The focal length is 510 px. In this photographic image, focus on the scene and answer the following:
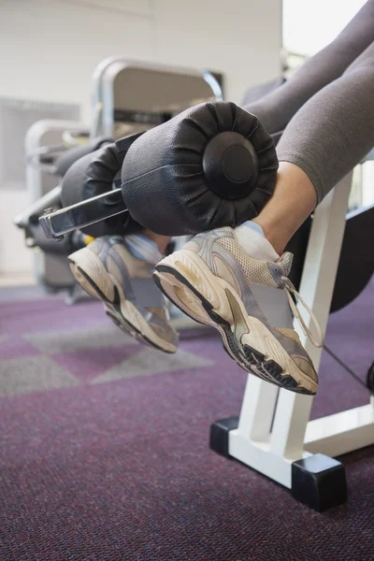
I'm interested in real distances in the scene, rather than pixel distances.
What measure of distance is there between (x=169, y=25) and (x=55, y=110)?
129 cm

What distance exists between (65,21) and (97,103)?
264cm

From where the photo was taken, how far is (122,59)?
7.00 feet

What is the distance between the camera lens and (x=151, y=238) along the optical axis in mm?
818

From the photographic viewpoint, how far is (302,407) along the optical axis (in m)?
0.81

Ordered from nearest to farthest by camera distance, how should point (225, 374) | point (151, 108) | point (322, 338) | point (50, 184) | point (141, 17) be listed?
point (322, 338)
point (225, 374)
point (151, 108)
point (50, 184)
point (141, 17)

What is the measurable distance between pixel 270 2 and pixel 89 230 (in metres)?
4.02

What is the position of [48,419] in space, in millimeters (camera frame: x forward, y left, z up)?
(1114, 301, -301)

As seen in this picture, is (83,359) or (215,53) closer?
(83,359)

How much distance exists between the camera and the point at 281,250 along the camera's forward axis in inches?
24.7

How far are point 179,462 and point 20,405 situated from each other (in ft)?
1.62

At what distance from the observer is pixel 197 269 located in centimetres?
56

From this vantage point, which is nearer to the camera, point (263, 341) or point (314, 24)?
point (263, 341)

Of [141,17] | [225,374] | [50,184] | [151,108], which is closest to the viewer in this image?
[225,374]

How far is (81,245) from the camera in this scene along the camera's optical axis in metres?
1.52

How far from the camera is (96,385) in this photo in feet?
4.48

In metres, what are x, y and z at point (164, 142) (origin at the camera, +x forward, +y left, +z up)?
(0.58, 0.03, 0.16)

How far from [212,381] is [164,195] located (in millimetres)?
891

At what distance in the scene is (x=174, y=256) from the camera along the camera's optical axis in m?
0.56

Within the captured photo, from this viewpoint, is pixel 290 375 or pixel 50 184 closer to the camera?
pixel 290 375

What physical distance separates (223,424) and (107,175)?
0.50 metres

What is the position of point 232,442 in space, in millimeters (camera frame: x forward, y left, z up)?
(907, -80, -286)

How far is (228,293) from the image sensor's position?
0.56m
